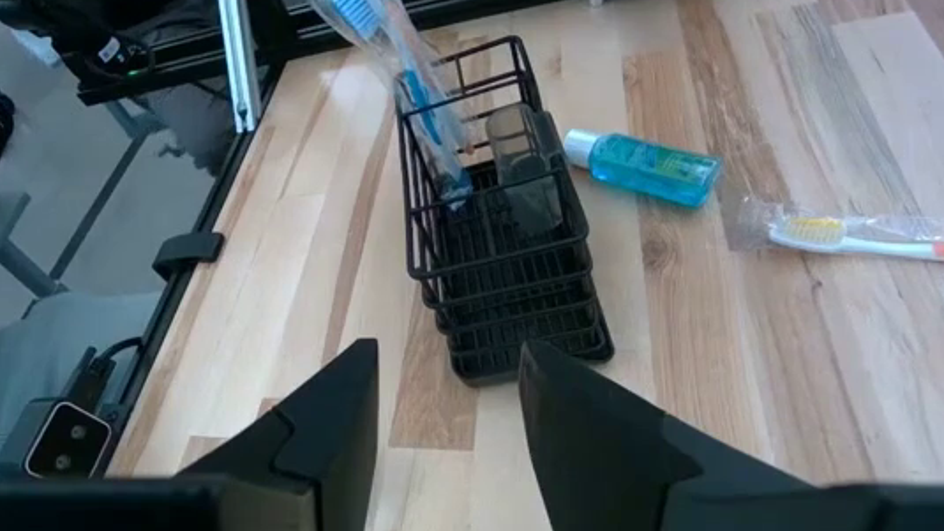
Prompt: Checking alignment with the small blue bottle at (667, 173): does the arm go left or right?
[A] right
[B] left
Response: A

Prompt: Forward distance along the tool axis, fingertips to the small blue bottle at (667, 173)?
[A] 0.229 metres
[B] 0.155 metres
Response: A

